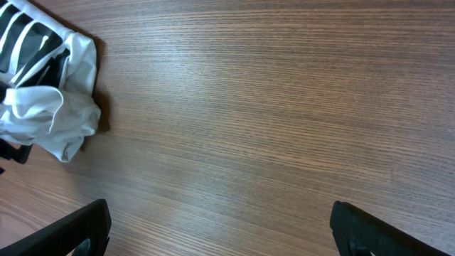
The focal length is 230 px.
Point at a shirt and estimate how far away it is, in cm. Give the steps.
Position in the image: (50, 114)
Edges: (50, 17), (50, 153)
Apparent span = 153 - 17 = 136 px
Physical span ≈ 18.6 cm
Distance = focal length × physical span / apparent span = 230 × 18.6 / 136 = 31.5 cm
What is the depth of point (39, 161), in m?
0.402
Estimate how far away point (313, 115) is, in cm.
22.3
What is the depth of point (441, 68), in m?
0.181
